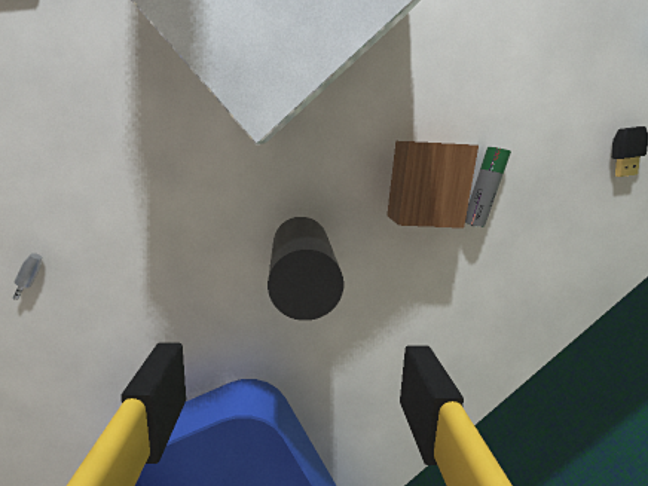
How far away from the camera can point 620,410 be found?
531 millimetres

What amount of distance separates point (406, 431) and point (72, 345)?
26.8cm

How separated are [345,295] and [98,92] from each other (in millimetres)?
205

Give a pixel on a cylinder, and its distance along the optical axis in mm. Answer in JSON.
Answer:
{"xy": [303, 271], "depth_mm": 188}

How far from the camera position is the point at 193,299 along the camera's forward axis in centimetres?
26.9

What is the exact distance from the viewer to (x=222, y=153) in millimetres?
245

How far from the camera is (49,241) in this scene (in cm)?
24.9

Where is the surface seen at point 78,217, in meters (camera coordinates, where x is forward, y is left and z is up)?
(0.247, 0.163, 0.016)

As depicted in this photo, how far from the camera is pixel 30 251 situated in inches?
9.83

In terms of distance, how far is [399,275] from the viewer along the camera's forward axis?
0.913 ft

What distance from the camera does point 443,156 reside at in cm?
23.0

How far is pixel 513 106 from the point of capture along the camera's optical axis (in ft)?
0.835

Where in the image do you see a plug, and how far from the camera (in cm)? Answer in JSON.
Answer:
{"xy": [27, 274], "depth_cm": 24.3}

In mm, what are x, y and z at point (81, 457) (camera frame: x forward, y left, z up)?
(295, 196, -174)

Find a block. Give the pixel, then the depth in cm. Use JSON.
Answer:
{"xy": [431, 183], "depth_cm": 23.3}

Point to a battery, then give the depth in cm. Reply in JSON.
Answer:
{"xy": [486, 186], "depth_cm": 25.3}
